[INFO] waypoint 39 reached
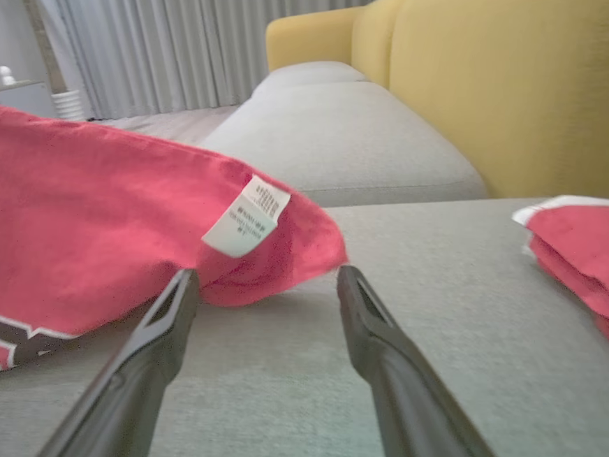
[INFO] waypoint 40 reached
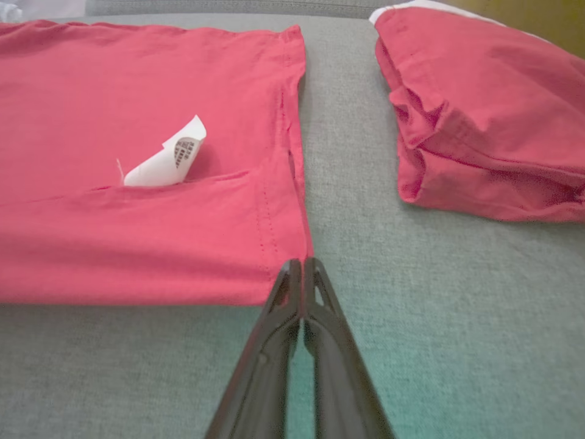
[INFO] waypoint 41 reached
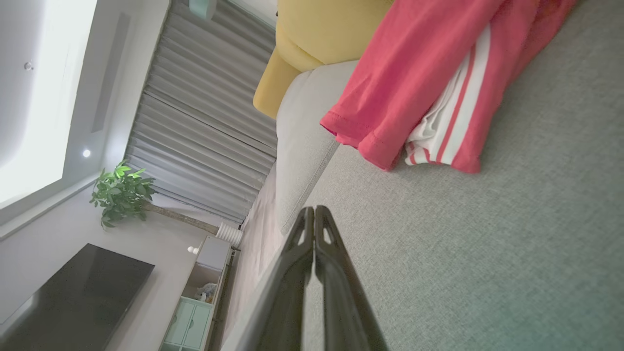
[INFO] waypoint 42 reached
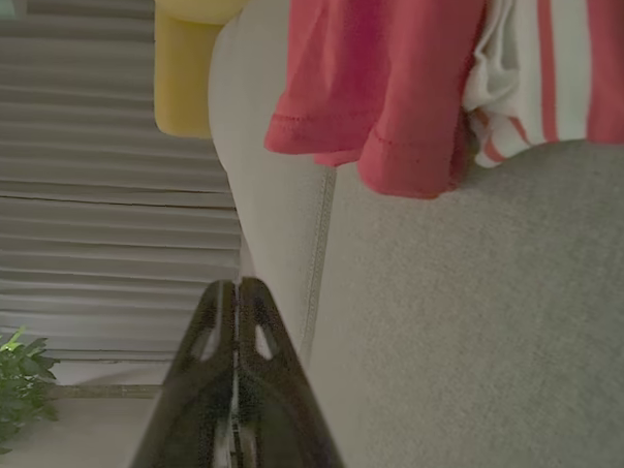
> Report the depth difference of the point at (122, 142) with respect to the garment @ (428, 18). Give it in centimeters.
336.2 centimeters.
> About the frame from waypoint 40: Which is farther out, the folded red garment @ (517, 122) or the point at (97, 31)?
The point at (97, 31).
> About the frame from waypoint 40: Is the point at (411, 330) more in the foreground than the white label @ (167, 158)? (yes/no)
Yes.
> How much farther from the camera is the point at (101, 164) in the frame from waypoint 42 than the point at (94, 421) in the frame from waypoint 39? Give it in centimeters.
349.1 centimeters.
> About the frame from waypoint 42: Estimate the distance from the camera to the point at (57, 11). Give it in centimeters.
316.6 centimeters.
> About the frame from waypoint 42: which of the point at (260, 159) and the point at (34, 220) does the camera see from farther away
The point at (34, 220).
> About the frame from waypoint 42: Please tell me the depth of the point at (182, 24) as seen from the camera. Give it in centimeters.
254.6 centimeters.
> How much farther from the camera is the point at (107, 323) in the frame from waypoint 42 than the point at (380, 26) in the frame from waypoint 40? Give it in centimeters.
375.6 centimeters.
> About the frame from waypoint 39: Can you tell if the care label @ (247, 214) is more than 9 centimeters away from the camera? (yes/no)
Yes.
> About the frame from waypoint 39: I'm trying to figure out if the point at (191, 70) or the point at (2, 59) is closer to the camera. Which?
The point at (2, 59).
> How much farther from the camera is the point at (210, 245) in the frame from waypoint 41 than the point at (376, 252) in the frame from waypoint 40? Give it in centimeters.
284.1 centimeters.
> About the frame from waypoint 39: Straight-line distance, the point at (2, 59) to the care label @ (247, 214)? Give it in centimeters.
346.2 centimeters.
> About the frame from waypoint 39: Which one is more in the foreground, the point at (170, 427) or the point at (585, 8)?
The point at (170, 427).
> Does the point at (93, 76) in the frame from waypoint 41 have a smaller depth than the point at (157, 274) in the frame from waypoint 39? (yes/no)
No.
